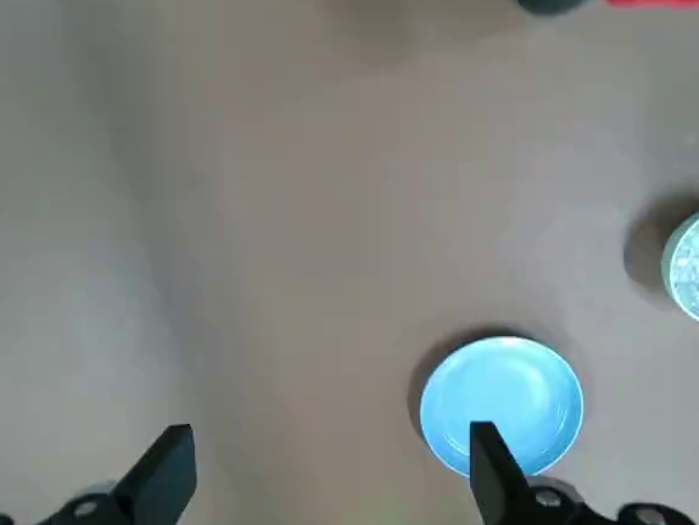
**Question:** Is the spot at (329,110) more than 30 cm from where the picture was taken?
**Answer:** yes

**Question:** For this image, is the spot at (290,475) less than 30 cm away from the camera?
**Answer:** no

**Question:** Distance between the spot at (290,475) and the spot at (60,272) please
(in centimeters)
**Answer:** 39.6 cm

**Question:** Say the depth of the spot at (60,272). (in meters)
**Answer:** 0.596 m

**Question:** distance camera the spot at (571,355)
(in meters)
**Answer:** 0.567 m

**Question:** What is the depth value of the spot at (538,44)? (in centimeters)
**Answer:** 49.6 cm

